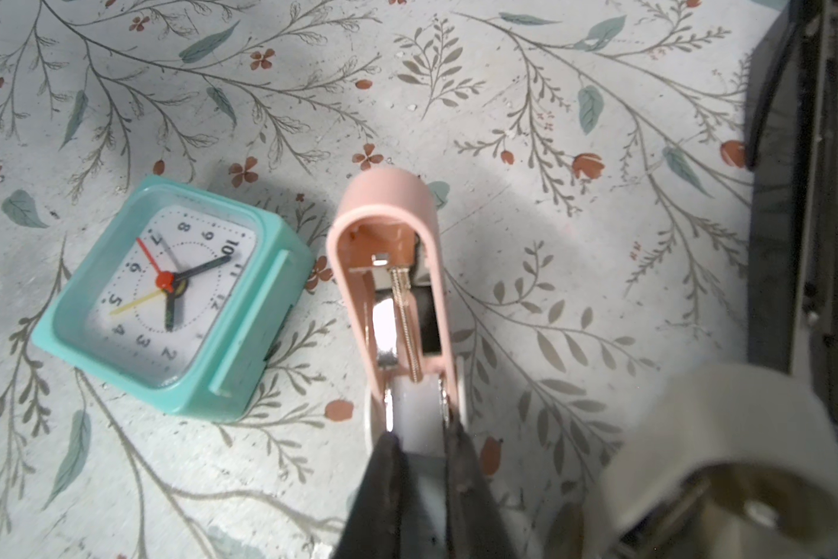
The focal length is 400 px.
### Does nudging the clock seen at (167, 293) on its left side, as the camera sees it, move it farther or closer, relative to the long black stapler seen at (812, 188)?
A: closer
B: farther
A

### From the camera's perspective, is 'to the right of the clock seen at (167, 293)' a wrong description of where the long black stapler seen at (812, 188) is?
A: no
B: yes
A

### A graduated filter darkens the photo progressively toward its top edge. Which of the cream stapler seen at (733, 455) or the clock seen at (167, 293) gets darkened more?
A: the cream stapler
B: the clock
B

